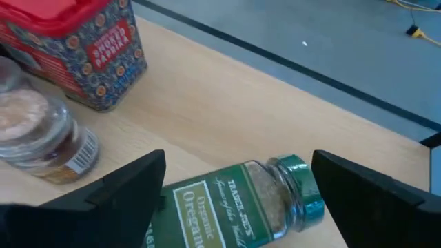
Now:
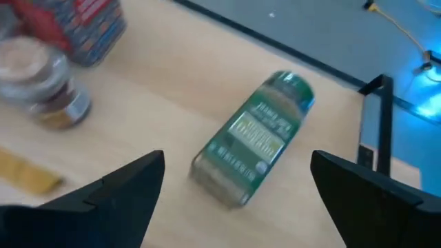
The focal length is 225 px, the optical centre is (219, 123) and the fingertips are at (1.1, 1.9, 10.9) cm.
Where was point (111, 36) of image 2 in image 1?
[128, 79]
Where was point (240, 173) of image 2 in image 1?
out of view
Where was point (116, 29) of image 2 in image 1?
[134, 72]
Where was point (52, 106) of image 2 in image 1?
[51, 162]
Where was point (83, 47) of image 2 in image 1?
[97, 93]
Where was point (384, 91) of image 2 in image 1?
out of view
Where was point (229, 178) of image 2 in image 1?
out of view
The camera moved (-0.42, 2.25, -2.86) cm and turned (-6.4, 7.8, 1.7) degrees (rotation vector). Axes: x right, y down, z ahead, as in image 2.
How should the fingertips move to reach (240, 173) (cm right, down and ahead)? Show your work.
Match in image 1: out of view, so can't triangulate
Depth ≈ 13.7 cm
Right of the camera = (x - centre x) × depth / focal length = (240 - 219) × 13.7 / 225 = 1.3 cm
Down from the camera = (y - centre y) × depth / focal length = (173 - 123) × 13.7 / 225 = 3.0 cm
From the fingertips = (right, down, depth) - fingertips = (1.3, 3.0, 13.7) - (1.1, 1.9, 10.9) = (0.2, 1.1, 2.8) cm
Between the fingers? no
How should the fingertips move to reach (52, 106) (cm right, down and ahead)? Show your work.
Match in image 1: (51, 162)
Lens distortion: small
With the camera's turn undone = (51, 162) rotated by (6.4, -7.8, -1.7) degrees = (2, 146)
Shift in x = 2 - 52 = -50 px
Pixels from centre = 2 - 219 = -217 px
Depth = (focal length × move right - pixels from centre × move ahead) / shift = (225 × (-0.42) - (-217) × (-2.86)) / (-50) = (-94.5 - 620.62) / (-50) = -715.12 / (-50) = 14.3 cm
Right of the camera = (x - centre x) × depth / focal length = (52 - 219) × 14.3 / 225 = -10.6 cm
Down from the camera = (y - centre y) × depth / focal length = (106 - 123) × 14.3 / 225 = -1.1 cm
From the fingertips = (right, down, depth) - fingertips = (-10.6, -1.1, 14.3) - (1.1, 1.9, 10.9) = (-11.7, -3.0, 3.4) cm
Between the fingers? no
